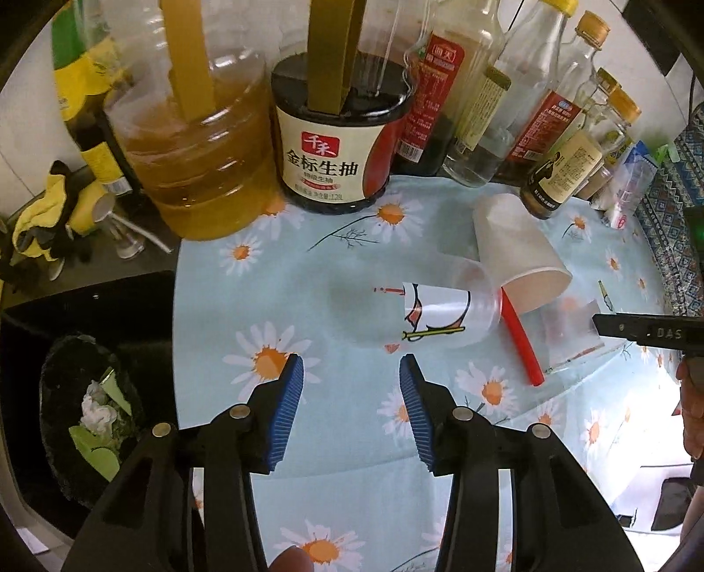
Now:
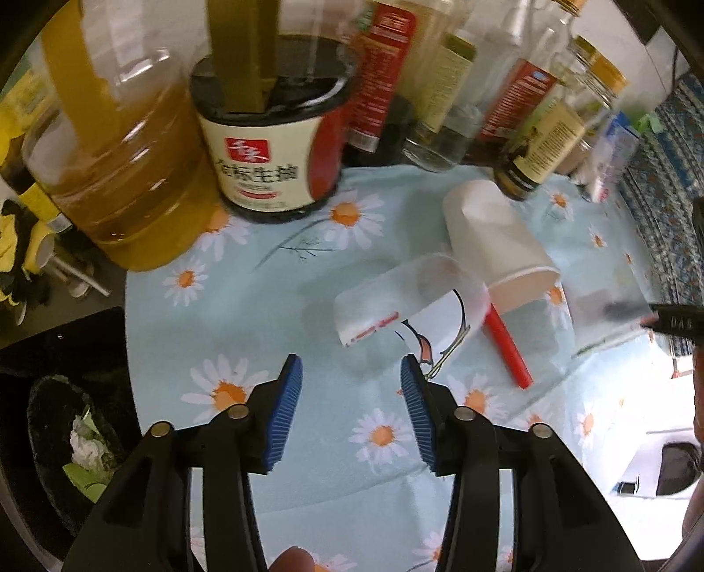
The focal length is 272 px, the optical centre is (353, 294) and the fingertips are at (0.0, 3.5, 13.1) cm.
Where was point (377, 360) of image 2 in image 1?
[408, 342]
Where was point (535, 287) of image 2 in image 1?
[549, 292]
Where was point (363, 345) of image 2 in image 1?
[396, 327]
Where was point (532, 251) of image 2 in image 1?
[547, 255]
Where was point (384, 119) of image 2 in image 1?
[429, 135]
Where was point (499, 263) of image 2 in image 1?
[516, 264]
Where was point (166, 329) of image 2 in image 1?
[217, 295]
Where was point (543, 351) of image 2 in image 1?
[555, 354]
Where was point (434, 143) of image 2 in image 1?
[470, 161]
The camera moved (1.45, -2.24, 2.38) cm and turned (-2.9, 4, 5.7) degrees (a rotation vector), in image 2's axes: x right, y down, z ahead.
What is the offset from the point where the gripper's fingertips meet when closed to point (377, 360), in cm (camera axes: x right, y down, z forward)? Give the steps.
Same point in image 1: (408, 342)
Lens distortion: small
Without the rotation = (408, 342) rotated by (2.9, -4, -5.7) degrees = (392, 323)
Shift in y = 323 - 360 = -37 px
Pixels from centre = 323 - 294 = 29 px
Depth = (focal length * move down - pixels from centre * move ahead) / shift = (272 * (-2.24) - 29 * 2.38) / (-37) = (-609.28 - 69.02) / (-37) = -678.3 / (-37) = 18.3 cm
Right of the camera ~ 1.7 cm
Down from the camera ~ 4.6 cm
From the fingertips = (right, down, depth) - fingertips = (1.7, 4.6, 18.3) - (0.0, 3.5, 13.1) = (1.7, 1.1, 5.2) cm
Between the fingers? no
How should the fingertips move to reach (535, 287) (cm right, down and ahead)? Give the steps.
Same point in image 1: (549, 292)
Lens distortion: too large to triangulate
Estimated depth ~ 15.8 cm
Right of the camera ~ 12.6 cm
Down from the camera ~ -0.5 cm
From the fingertips = (right, down, depth) - fingertips = (12.6, -0.5, 15.8) - (0.0, 3.5, 13.1) = (12.6, -4.0, 2.7) cm
Between the fingers? no
